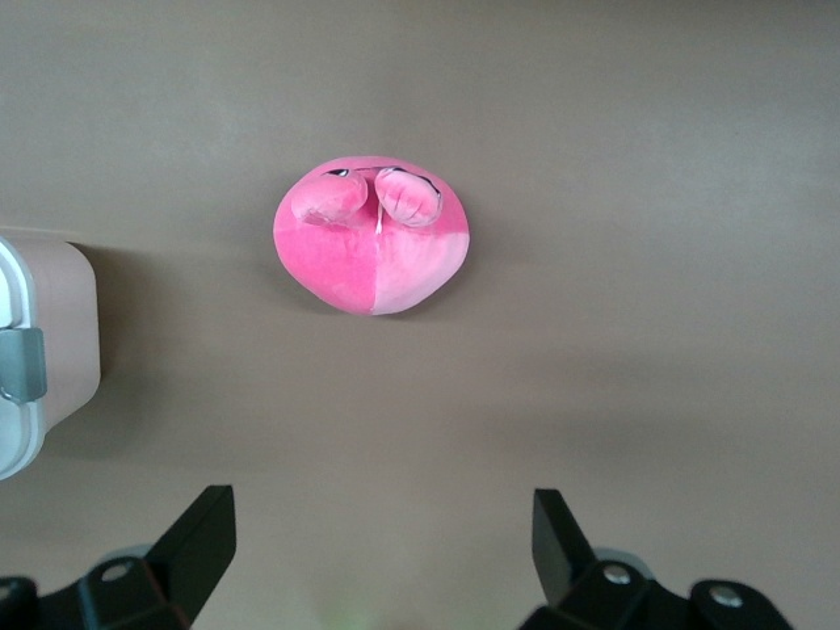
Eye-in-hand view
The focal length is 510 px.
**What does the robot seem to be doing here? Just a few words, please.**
Probably reaching for an object

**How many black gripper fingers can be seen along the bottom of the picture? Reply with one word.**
Two

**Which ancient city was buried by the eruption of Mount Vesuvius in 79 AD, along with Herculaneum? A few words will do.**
The Roman city of Pompeii

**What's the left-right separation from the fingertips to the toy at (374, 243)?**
0.027 m left

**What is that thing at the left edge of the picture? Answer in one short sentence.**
It looks like a pale plastic container with a grey-blue latch.

